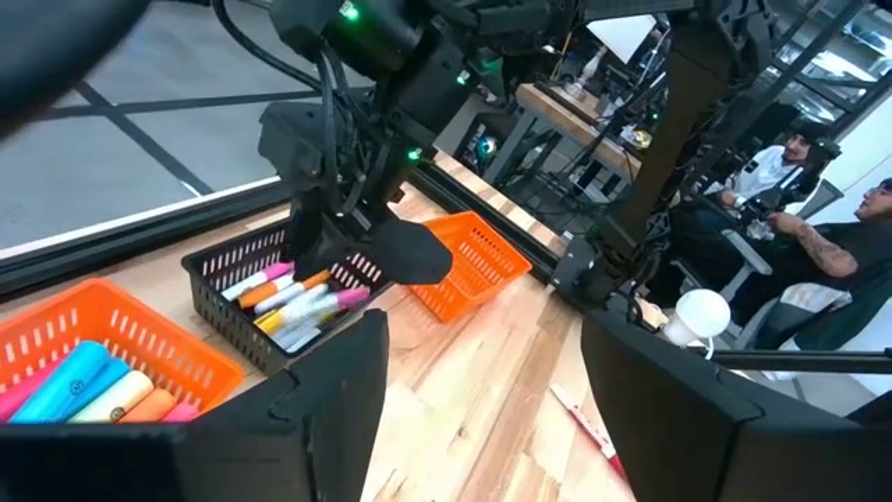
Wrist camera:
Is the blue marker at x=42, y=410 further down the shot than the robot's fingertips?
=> Yes.
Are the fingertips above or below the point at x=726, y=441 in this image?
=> The fingertips appear above the point at x=726, y=441 in the image.
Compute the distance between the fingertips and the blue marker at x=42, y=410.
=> That's about 259 millimeters.
